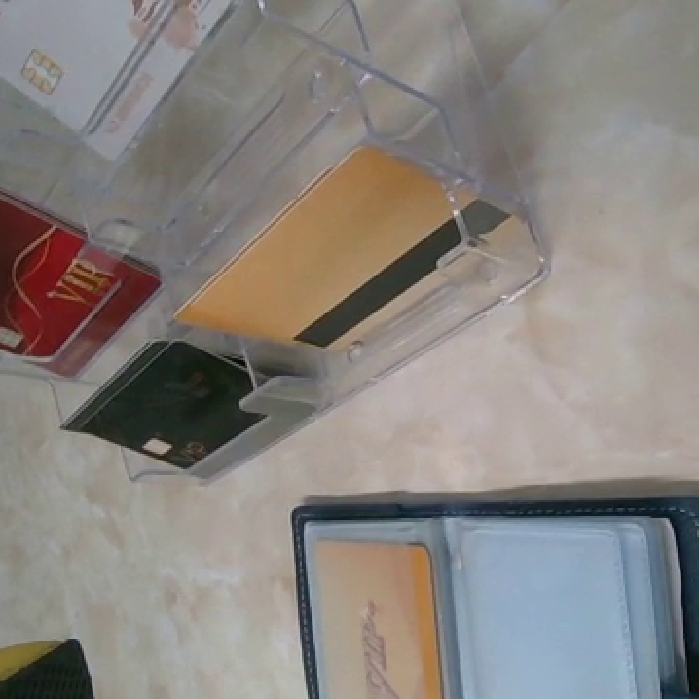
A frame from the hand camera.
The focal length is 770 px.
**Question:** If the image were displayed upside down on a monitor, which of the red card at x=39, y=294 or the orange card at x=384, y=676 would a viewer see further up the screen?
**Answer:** the orange card

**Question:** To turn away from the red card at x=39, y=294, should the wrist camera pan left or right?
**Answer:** right

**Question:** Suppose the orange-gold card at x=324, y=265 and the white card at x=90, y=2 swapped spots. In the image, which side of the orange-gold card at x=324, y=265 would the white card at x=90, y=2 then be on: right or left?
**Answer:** right

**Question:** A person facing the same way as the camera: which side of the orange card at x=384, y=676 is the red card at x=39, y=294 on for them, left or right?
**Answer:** left

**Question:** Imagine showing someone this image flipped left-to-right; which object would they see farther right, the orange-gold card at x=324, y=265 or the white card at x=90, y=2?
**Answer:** the white card

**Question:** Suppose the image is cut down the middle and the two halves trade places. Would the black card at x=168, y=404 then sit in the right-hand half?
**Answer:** yes

